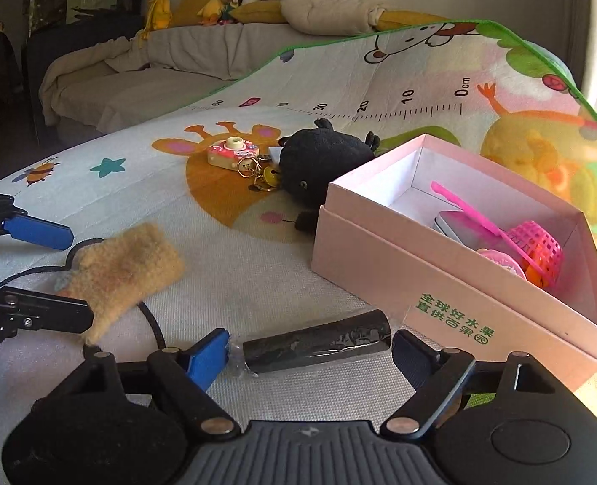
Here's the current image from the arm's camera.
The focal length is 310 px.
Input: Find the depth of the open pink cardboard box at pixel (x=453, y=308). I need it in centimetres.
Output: 15.5 cm
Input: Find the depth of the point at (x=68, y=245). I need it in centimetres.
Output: 20.2 cm
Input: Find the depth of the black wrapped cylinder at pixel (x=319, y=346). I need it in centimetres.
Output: 13.3 cm
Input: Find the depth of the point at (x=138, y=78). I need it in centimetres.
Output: 125.8 cm
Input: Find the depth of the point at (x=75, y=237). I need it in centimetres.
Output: 21.7 cm
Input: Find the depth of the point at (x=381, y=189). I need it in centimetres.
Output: 25.6 cm
